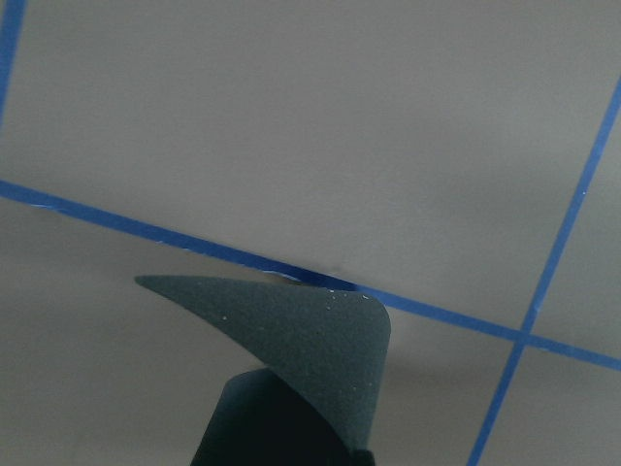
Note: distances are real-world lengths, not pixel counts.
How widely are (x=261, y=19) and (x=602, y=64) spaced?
0.26 metres

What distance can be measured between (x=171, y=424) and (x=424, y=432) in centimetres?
20.2

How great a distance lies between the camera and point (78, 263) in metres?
0.29

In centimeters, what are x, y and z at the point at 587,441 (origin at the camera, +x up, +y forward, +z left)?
(-19.2, 40.8, -25.4)

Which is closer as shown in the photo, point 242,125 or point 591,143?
point 242,125

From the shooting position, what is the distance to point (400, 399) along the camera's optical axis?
0.36 meters

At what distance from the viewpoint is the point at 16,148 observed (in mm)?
270

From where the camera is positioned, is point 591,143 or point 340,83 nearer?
point 340,83

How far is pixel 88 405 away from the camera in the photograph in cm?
30.8

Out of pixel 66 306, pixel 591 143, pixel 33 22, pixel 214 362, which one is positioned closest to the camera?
pixel 33 22

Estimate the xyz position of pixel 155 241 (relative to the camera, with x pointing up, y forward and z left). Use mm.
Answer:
(-7, 297, 103)

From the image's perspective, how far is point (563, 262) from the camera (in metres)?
0.37

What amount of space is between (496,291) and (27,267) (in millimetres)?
338

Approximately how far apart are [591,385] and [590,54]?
0.919 feet

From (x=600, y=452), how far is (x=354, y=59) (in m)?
0.42

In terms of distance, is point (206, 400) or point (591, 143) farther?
point (591, 143)

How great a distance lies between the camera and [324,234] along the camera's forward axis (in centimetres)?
32.0

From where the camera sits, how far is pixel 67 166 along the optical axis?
278 mm

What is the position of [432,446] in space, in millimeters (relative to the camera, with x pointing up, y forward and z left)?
(-180, 374, -102)

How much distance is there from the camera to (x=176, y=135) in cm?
28.7

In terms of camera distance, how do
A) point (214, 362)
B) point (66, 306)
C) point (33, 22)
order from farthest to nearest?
1. point (214, 362)
2. point (66, 306)
3. point (33, 22)

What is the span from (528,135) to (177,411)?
0.33 m

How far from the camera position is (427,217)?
0.33m
